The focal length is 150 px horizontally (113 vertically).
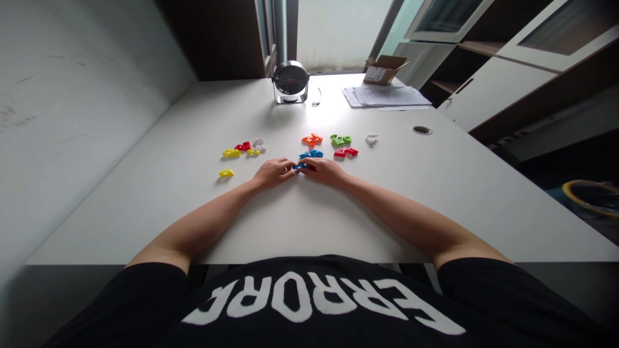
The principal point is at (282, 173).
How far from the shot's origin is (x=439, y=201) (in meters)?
0.395

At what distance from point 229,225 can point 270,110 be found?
63.3 centimetres

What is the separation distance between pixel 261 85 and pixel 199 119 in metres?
0.388

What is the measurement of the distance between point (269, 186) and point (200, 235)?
194 millimetres

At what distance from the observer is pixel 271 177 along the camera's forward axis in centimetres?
38.2

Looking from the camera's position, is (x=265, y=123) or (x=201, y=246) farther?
(x=265, y=123)

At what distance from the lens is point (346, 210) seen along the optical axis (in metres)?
0.356

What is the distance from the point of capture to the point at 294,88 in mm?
641

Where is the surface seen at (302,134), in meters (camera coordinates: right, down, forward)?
(0.073, -0.189, 0.552)

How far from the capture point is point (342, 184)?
14.19 inches

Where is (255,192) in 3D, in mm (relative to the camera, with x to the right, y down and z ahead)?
(-68, 63, 375)

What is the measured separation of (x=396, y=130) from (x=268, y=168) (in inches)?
19.97

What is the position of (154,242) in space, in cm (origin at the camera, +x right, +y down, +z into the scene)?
(-23.3, 16.7, 27.5)

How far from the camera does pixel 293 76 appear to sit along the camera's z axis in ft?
1.972

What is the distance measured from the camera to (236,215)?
1.145 feet

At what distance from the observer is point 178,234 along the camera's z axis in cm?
27.9

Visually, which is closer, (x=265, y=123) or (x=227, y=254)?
(x=227, y=254)

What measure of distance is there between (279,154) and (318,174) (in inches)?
6.72

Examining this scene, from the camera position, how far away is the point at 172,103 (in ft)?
2.421

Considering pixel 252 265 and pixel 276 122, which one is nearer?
pixel 252 265

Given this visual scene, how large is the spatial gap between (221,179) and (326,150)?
35.5 centimetres
